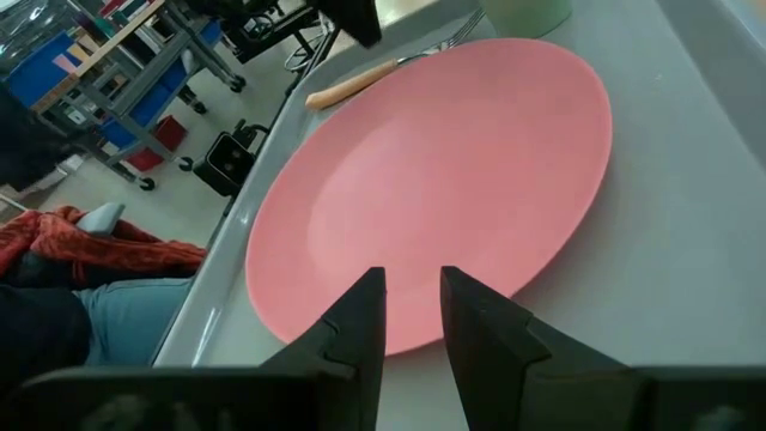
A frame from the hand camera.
Query: Is the gap between the fingertips and the plate at (443, 180) smaller than 11 inches?
Result: Yep
